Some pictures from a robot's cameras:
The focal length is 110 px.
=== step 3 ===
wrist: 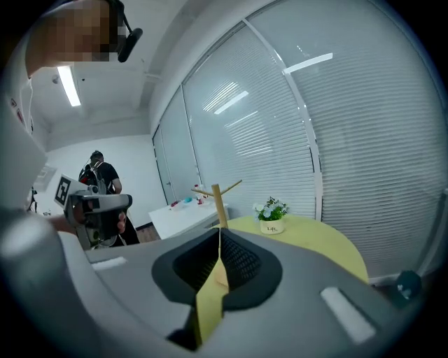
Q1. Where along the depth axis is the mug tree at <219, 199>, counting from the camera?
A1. About 28.5 centimetres.

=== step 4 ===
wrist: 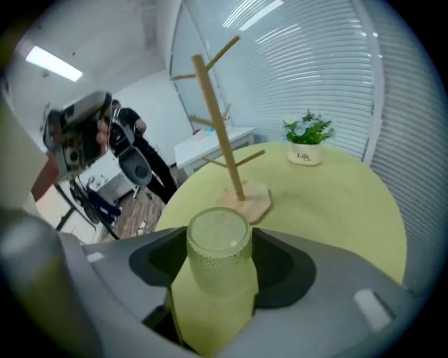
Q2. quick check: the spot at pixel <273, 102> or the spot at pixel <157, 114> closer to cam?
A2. The spot at pixel <273, 102>.

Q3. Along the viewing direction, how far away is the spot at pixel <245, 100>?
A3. About 68.9 centimetres.

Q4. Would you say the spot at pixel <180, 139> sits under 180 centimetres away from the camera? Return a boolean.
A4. False

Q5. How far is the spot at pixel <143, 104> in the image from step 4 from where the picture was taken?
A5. About 195.7 centimetres.

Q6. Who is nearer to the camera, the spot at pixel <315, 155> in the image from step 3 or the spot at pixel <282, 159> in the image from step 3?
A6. The spot at pixel <315, 155> in the image from step 3.

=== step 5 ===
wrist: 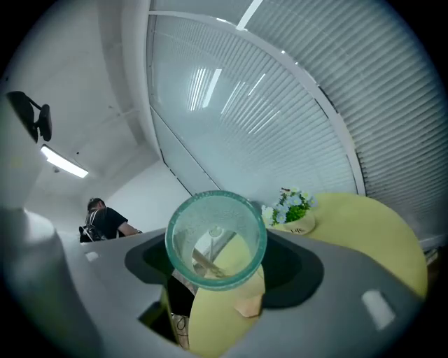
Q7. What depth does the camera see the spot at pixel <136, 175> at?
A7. About 257.6 centimetres.

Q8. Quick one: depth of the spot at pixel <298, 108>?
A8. About 28.5 centimetres.

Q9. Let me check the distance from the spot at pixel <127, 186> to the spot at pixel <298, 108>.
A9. About 375.4 centimetres.

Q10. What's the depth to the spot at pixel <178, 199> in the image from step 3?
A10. About 193.8 centimetres.

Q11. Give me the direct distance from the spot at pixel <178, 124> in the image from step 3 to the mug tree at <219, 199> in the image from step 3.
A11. About 144.3 centimetres.

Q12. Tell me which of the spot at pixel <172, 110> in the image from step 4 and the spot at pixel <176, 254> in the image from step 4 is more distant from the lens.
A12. The spot at pixel <172, 110> in the image from step 4.

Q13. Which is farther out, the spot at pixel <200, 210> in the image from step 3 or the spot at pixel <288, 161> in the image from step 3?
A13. The spot at pixel <200, 210> in the image from step 3.

